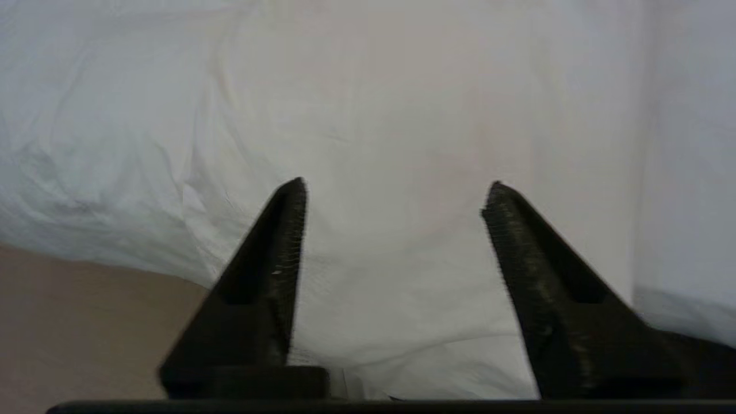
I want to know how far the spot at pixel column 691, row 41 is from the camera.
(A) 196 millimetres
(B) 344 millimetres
B
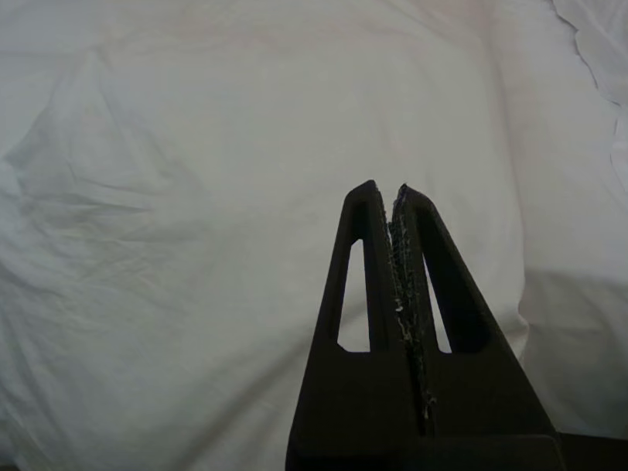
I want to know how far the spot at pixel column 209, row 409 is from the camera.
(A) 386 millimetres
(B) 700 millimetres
A
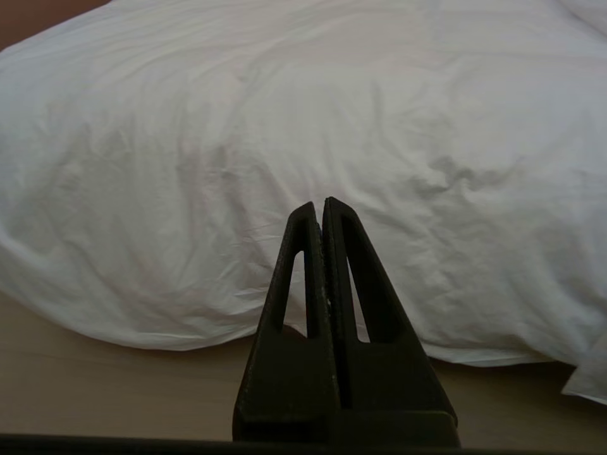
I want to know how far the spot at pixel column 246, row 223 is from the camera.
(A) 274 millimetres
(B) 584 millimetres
B
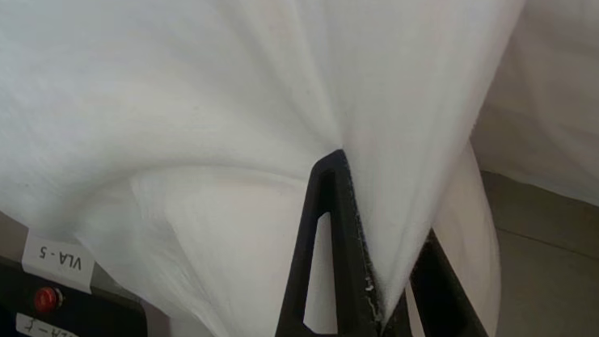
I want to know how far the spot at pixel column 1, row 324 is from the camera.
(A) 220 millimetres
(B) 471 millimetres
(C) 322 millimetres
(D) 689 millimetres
D
